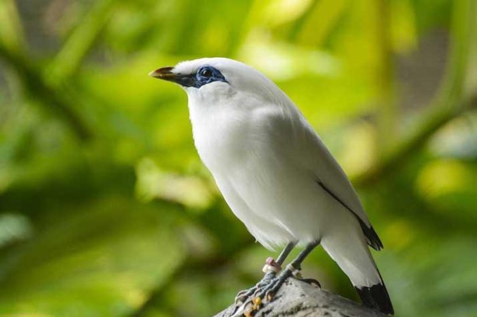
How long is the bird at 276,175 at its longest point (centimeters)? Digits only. 23.0
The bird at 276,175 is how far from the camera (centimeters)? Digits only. 77.4
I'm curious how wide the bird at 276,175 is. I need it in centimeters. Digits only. 8.1
